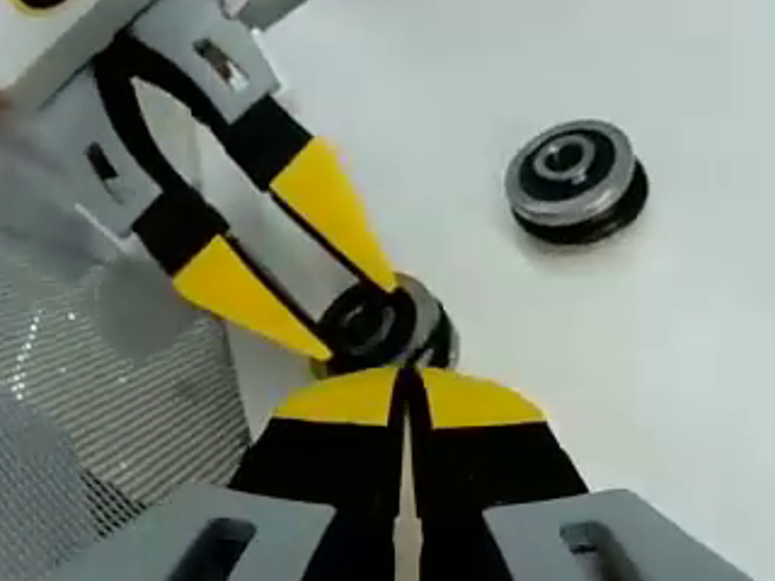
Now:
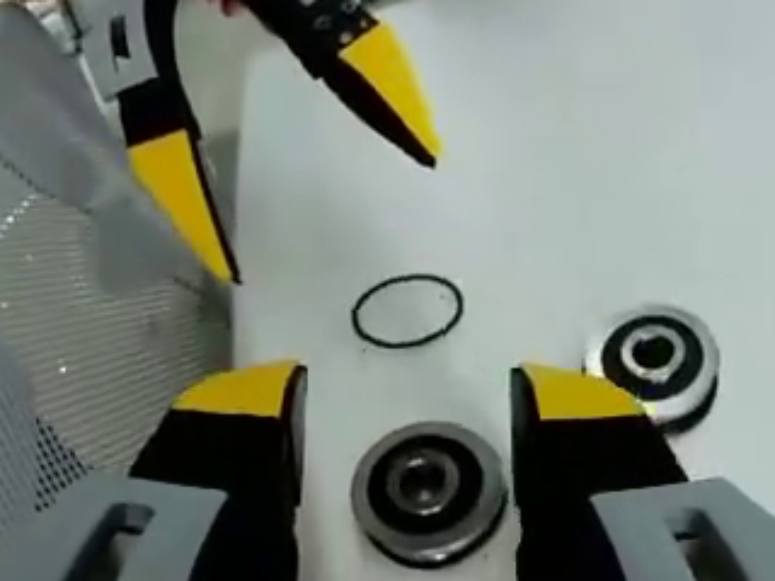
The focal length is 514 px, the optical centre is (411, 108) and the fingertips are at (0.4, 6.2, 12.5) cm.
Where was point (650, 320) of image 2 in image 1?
[562, 135]
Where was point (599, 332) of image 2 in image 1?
[511, 158]
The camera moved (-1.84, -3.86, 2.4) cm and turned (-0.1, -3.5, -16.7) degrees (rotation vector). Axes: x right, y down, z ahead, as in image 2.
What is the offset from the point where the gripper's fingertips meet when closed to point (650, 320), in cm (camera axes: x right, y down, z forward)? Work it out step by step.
Same point in image 1: (562, 135)
Lens distortion: too large to triangulate
Depth: about 13.1 cm
Right of the camera: about 7.1 cm
Down from the camera: about 6.3 cm
Offset = (right, down, depth) - fingertips = (7.1, 6.3, 13.1) - (0.4, 6.2, 12.5) = (6.7, 0.1, 0.6) cm
Would the fingertips close on that exact spot? no
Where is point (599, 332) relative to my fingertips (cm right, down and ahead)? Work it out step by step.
Same point in image 1: (511, 158)
Lens distortion: too large to triangulate
Depth: about 13.7 cm
Right of the camera: about 5.7 cm
Down from the camera: about 6.8 cm
Offset = (right, down, depth) - fingertips = (5.7, 6.8, 13.7) - (0.4, 6.2, 12.5) = (5.3, 0.6, 1.2) cm
Would the fingertips close on that exact spot? no
